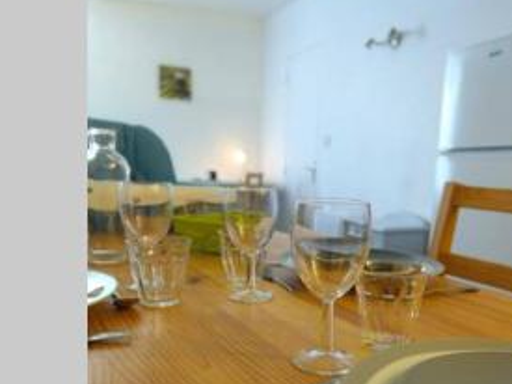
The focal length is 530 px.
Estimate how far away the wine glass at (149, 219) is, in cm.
85.0
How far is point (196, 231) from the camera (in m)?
1.118
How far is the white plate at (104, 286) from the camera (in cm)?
71.0
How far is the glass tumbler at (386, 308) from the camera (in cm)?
57.8
